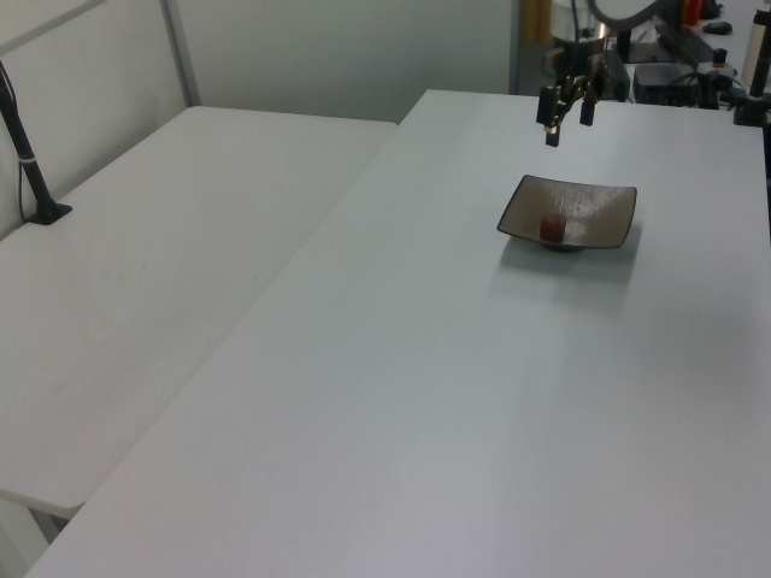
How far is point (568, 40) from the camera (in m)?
1.086
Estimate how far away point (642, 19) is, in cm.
93.1
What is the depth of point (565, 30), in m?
1.067
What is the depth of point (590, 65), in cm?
109.9
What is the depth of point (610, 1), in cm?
92.3
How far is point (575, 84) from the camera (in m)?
1.135
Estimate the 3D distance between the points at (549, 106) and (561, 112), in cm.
3.2
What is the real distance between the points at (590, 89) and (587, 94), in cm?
2.1
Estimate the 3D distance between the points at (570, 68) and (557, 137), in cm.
11.3
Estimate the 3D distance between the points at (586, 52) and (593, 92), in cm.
10.0
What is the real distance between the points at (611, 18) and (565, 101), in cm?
21.5
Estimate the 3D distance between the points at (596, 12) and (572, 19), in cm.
10.6
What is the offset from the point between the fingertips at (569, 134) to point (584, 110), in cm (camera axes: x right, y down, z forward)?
2.8, -4.1, 0.8
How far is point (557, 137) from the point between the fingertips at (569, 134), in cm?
5.2
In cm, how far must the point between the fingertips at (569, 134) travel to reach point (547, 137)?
5.7
